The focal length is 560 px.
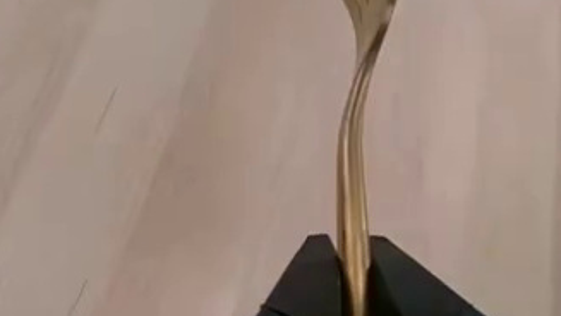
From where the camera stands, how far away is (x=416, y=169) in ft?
0.842

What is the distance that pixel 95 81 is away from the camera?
23.7cm

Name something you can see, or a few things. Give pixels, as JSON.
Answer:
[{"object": "gold fork", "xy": [354, 182]}]

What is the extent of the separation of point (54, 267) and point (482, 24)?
24.3 centimetres

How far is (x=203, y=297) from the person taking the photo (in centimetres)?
21.3

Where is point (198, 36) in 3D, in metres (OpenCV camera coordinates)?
(-0.037, -0.055, 0.256)

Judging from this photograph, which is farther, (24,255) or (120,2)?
(120,2)

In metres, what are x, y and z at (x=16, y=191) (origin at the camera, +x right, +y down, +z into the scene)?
(-0.100, 0.013, 0.212)

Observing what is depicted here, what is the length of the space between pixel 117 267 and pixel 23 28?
11.1cm

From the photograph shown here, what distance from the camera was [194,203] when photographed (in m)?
0.226

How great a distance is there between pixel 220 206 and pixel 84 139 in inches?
2.39

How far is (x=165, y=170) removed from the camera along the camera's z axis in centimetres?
22.9

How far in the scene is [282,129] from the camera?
248 millimetres

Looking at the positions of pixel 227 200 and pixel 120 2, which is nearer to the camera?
pixel 227 200

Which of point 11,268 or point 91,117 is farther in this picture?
point 91,117

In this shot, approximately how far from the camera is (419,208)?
0.818 feet

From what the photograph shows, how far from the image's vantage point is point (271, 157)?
0.795ft

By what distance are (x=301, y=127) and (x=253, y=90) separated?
0.090 ft
